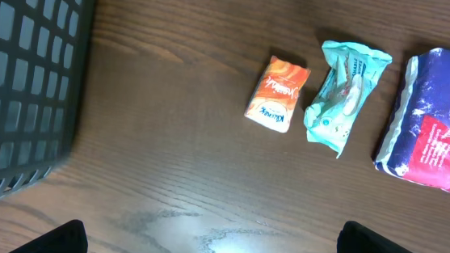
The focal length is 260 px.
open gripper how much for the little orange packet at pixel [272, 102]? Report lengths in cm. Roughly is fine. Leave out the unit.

5

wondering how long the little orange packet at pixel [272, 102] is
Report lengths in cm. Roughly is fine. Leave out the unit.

7

